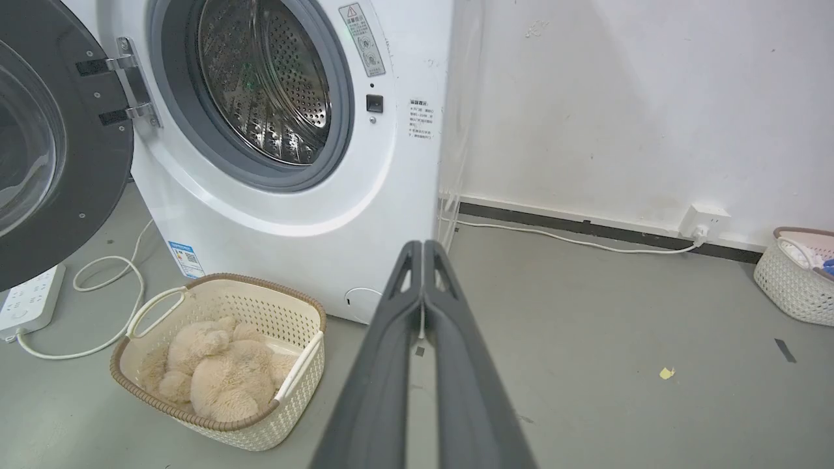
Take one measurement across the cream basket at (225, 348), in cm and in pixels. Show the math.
Real size ≈ 25.4 cm
Edge pixels: (184, 425), (263, 281)
Apparent size = √((263 - 184)² + (425 - 281)²) = 164 px
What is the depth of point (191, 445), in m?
0.501
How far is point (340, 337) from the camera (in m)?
0.673
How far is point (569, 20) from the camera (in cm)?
71.6
